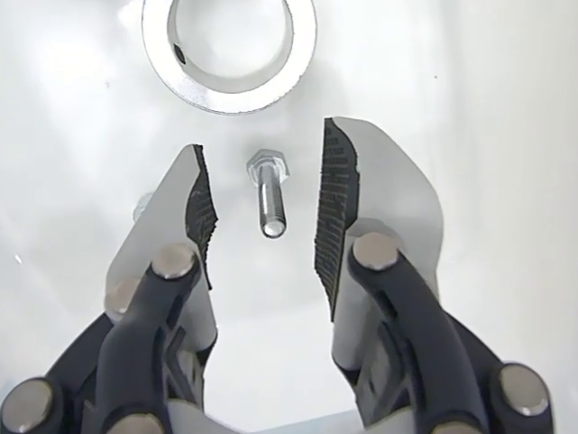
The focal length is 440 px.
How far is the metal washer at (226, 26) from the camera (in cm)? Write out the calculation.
Real size ≈ 5.0 cm
Edges: (142, 26), (316, 26)
Size in the image = 316 - 142 = 174 px
Depth = focal length · real size / size in the image = 440 · 5.0 / 174 = 12.6 cm
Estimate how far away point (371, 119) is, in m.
0.16
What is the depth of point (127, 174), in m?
0.16
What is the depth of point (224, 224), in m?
0.17
